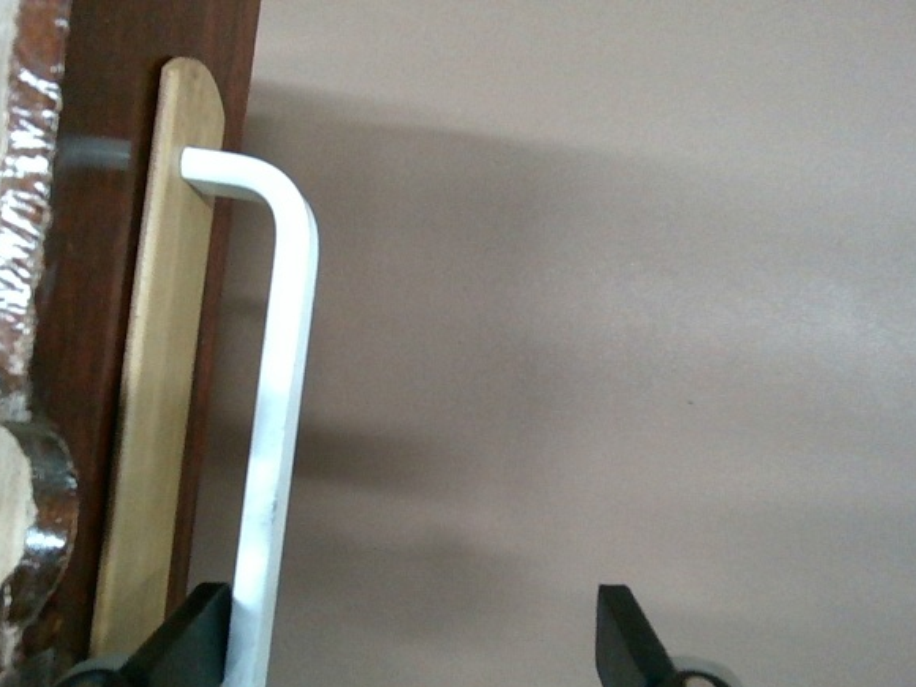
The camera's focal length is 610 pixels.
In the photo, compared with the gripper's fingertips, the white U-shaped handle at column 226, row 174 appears higher.
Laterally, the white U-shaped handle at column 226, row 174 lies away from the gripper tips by 4.3 cm to the left.
